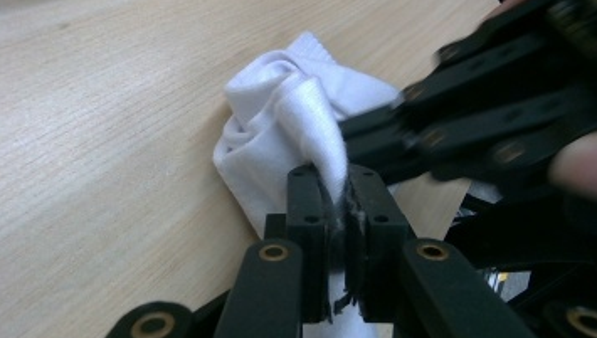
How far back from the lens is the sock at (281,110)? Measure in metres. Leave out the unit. 0.101
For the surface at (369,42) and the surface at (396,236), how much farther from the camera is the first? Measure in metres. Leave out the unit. 0.162
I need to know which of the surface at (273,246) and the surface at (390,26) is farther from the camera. surface at (390,26)
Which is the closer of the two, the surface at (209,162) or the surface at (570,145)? surface at (570,145)
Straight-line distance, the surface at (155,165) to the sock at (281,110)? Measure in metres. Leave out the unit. 0.062
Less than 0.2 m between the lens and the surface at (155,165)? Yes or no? yes
